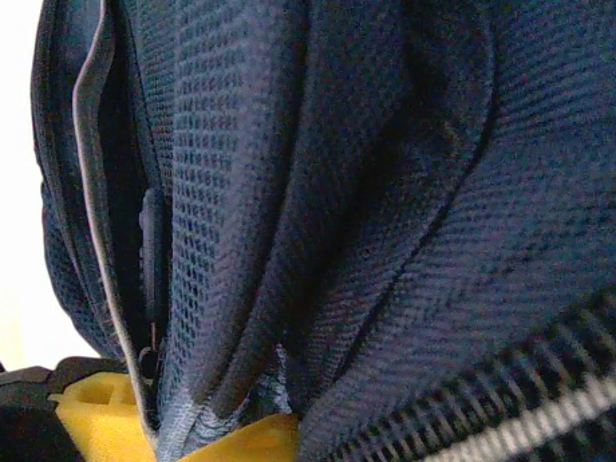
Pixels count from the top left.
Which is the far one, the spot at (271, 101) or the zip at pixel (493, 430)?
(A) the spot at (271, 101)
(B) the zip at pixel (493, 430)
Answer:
A
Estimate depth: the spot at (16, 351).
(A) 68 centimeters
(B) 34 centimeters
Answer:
A
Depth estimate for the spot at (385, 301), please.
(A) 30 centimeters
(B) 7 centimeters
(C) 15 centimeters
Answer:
B
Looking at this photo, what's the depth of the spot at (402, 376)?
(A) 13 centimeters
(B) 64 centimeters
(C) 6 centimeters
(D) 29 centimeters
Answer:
C
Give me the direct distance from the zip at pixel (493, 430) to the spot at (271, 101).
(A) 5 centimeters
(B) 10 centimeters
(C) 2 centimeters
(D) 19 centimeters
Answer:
A
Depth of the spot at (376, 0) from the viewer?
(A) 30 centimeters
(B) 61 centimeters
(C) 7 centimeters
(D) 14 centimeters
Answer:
C
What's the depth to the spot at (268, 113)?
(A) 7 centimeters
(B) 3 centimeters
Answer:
A
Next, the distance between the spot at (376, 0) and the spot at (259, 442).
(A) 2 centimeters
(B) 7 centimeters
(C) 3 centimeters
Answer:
B
